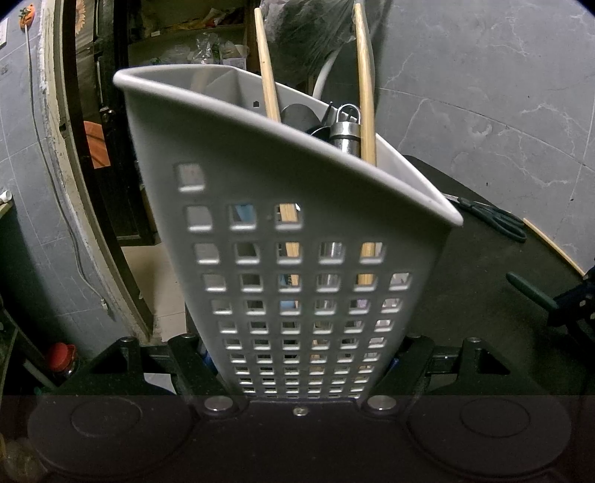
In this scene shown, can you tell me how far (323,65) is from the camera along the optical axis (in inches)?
20.53

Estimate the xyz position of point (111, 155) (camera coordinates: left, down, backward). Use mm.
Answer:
(1036, -546, -1177)

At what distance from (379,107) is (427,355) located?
0.72 m

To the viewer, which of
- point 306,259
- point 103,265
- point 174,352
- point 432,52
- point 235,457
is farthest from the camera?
point 103,265

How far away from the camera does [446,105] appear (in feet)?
1.44

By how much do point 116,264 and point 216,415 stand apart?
0.98 m

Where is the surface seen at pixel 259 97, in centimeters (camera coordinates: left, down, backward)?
(2.4, -8.9, -13.7)

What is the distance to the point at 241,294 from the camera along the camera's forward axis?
0.07 m

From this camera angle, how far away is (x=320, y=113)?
134 mm

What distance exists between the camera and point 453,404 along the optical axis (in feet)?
0.17

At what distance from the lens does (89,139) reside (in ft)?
3.54

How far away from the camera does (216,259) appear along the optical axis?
6.5cm

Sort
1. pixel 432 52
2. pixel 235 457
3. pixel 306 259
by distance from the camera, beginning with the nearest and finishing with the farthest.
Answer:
pixel 235 457 → pixel 306 259 → pixel 432 52

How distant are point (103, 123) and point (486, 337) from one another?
5.439 ft

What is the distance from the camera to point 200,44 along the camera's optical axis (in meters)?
1.36

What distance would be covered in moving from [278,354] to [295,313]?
2.1 cm

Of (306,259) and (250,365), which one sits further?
(250,365)

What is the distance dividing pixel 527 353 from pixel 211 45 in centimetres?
208.6

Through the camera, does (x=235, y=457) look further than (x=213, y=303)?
No

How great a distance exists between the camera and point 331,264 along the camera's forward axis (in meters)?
0.07

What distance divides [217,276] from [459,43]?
577 millimetres

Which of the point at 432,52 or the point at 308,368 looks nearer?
the point at 308,368

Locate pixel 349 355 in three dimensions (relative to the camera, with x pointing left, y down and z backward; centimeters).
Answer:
(-1.6, 3.3, -8.9)
